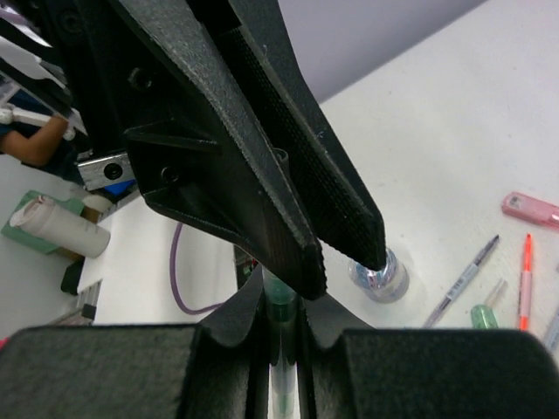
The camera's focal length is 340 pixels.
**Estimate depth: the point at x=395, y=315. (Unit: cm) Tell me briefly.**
Roughly 40.6 centimetres from the viewpoint.

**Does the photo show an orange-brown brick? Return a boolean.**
False

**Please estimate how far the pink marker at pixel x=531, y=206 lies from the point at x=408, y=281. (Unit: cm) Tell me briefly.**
Around 15.7 centimetres, point to point.

